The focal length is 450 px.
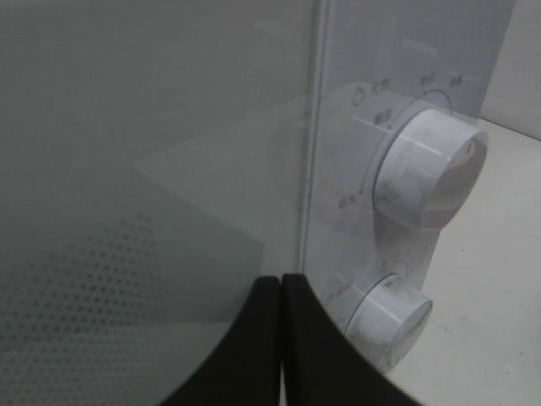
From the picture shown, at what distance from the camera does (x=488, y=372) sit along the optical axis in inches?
11.91

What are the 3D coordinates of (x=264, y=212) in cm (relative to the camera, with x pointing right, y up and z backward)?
(-0.2, -0.2, -11.7)

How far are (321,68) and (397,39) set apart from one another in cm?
2.8

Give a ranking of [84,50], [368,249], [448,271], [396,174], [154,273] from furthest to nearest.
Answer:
[448,271] → [368,249] → [396,174] → [154,273] → [84,50]

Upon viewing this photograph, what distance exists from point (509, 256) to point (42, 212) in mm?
397

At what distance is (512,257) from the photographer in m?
0.389

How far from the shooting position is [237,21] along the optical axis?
3.42 inches

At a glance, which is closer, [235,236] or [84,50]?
[84,50]

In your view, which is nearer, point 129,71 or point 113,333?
point 129,71

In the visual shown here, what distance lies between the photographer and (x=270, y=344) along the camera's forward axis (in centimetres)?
8.7

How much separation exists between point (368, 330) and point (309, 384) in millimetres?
109

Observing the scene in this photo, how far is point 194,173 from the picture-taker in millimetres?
96

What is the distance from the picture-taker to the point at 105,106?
78 millimetres

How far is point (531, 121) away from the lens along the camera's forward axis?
0.575 meters

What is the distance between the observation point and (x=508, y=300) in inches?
13.84

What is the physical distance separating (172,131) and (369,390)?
57 millimetres

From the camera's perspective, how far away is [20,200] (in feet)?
0.248

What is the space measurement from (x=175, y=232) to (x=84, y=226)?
0.021 metres

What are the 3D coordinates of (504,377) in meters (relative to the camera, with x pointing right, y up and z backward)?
(0.152, -0.113, -0.300)

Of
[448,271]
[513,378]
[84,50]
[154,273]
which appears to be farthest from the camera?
[448,271]

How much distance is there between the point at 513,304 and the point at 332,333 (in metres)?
0.317

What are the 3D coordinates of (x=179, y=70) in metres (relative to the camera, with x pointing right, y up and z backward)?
(-0.017, 0.025, -0.083)
